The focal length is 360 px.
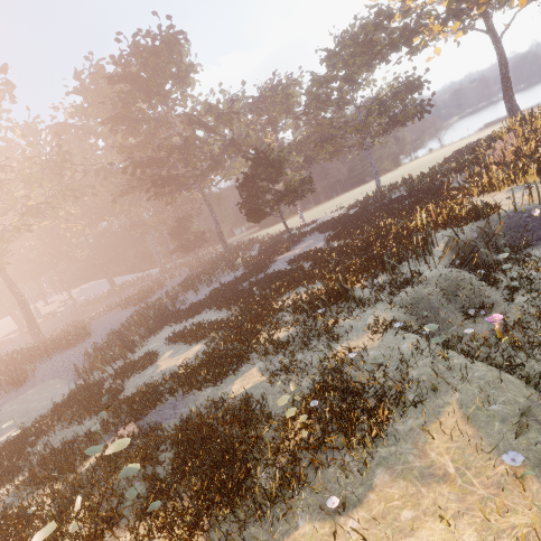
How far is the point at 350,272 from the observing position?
1641 centimetres

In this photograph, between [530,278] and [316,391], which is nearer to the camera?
[316,391]

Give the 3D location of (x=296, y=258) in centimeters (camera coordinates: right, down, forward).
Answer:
(175, -81, 2517)

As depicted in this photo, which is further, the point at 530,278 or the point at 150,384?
the point at 150,384

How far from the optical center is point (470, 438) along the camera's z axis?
6016 mm

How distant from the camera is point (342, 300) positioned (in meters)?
14.5

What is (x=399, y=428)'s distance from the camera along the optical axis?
689cm

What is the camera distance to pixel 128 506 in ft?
25.8

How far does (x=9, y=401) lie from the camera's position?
2438 cm

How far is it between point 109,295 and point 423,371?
209 ft

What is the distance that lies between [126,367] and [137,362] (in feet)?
3.74

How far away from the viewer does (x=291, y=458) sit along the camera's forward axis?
7045 millimetres

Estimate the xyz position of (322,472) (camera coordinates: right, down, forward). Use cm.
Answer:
(96, 382, 669)

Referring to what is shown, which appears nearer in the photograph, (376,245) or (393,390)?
(393,390)

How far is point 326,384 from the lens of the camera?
878cm

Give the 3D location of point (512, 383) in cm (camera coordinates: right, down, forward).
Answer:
(455, 215, 689)

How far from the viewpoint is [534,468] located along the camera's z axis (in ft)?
17.2

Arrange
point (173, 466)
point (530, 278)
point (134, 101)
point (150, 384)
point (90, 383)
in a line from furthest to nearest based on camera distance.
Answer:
1. point (134, 101)
2. point (90, 383)
3. point (150, 384)
4. point (530, 278)
5. point (173, 466)

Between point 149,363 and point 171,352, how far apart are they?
4.02 feet

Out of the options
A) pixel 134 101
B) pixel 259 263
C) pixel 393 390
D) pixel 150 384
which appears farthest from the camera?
pixel 134 101

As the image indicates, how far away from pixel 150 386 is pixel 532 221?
16.8 meters

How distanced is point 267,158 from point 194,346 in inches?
797

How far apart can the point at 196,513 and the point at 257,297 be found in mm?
13887
